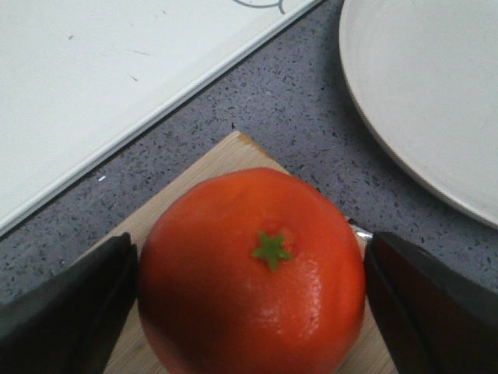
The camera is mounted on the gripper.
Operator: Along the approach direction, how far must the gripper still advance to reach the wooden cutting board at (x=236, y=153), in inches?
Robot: 2.5 in
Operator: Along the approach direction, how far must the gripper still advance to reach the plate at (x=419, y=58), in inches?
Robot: 4.9 in
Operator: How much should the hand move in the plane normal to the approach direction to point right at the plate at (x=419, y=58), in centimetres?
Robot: right 9.6 cm / up 5.5 cm
